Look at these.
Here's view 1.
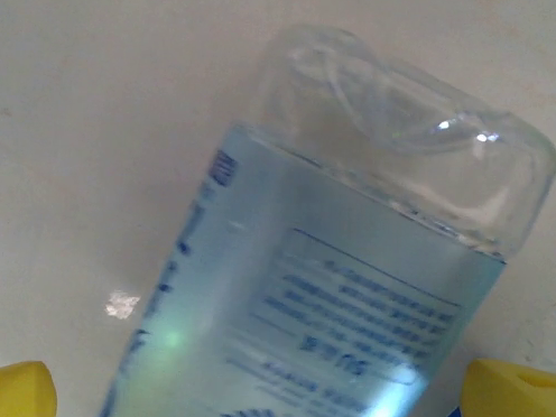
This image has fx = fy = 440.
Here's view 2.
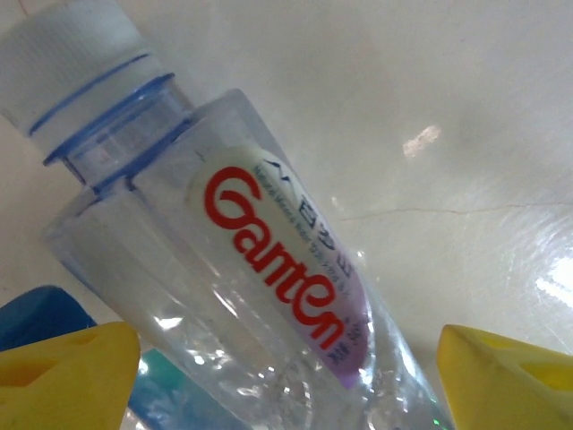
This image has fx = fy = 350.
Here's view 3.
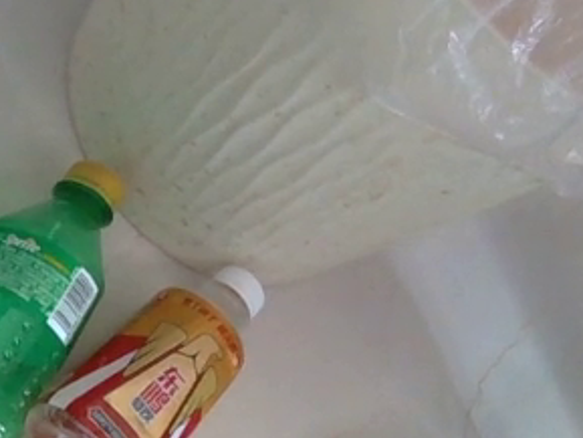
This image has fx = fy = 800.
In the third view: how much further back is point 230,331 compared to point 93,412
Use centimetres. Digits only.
5.5

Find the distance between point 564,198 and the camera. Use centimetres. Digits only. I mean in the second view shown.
12.0

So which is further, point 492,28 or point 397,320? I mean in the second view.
point 397,320

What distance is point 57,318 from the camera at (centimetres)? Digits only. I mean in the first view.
13.3

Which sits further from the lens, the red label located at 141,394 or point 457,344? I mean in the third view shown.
point 457,344

